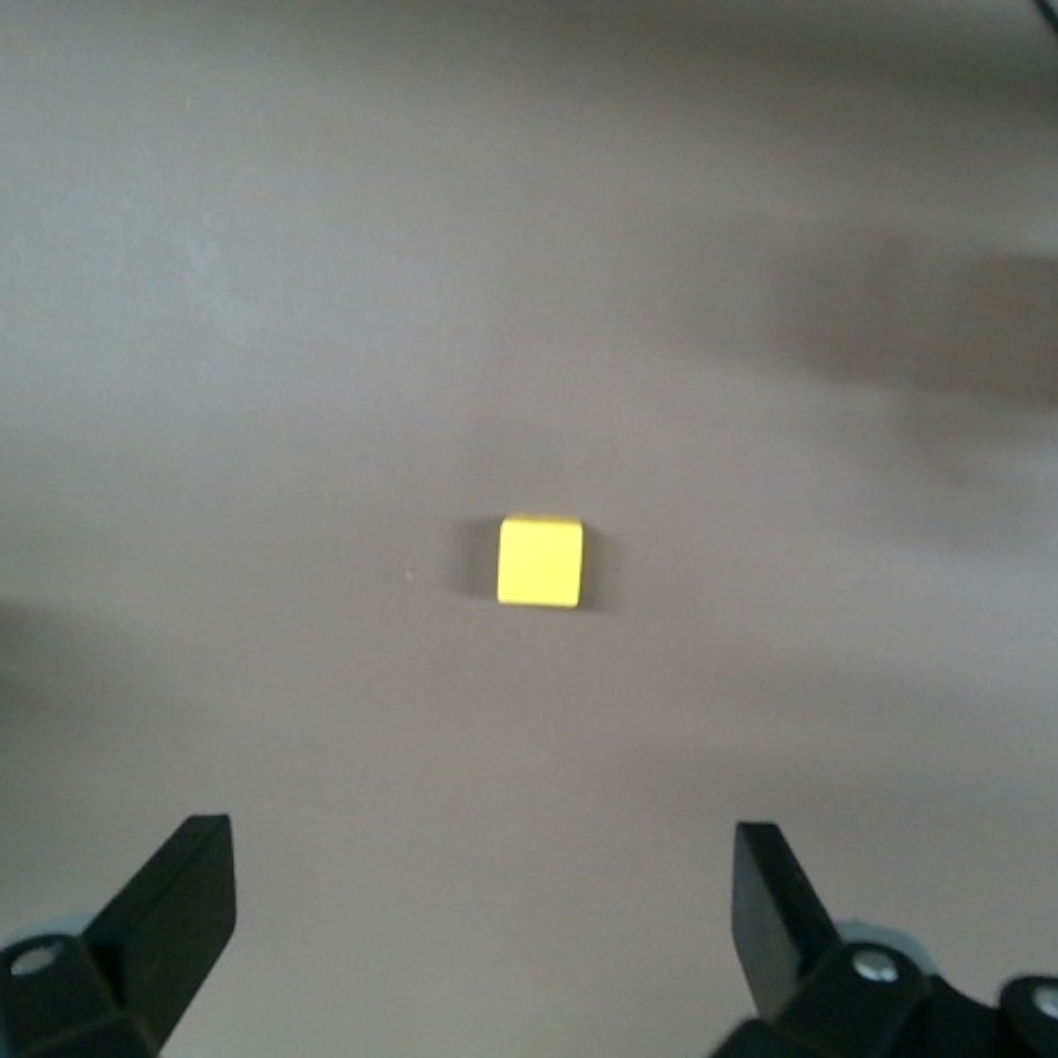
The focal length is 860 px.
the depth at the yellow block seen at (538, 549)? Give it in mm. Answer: 518 mm
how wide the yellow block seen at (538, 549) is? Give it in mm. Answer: 49 mm
